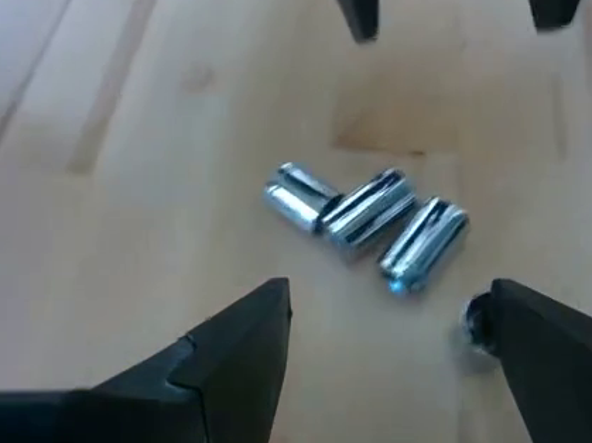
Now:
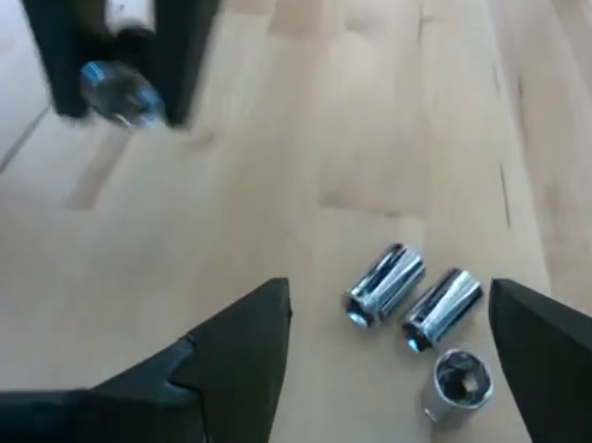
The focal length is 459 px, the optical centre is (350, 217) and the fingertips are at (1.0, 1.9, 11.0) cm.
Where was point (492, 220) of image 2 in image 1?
[540, 153]
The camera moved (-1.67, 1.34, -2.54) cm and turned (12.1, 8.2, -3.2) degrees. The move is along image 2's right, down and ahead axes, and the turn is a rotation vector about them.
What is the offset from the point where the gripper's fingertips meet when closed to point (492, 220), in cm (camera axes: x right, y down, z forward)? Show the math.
In image 1: (540, 153)
Lens distortion: small
With the camera's turn undone = (540, 153) rotated by (-12.1, -8.2, 3.2) degrees = (466, 260)
Disparity in y = 260 - 220 = 40 px
Pixels from centre = 260 - 217 = 43 px
Depth = (focal length * move down - pixels from centre * move ahead) / disparity = (459 * 1.34 - 43 * (-2.54)) / 40 = (615.06 - (-109.22)) / 40 = 724.28 / 40 = 18.1 cm
Right of the camera = (x - centre x) * depth / focal length = (492 - 350) * 18.1 / 459 = 5.6 cm
Down from the camera = (y - centre y) * depth / focal length = (220 - 217) * 18.1 / 459 = 0.1 cm
Offset = (right, down, depth) - fingertips = (5.6, 0.1, 18.1) - (1.0, 1.9, 11.0) = (4.6, -1.8, 7.1) cm
Is that point where the fingertips would close? no
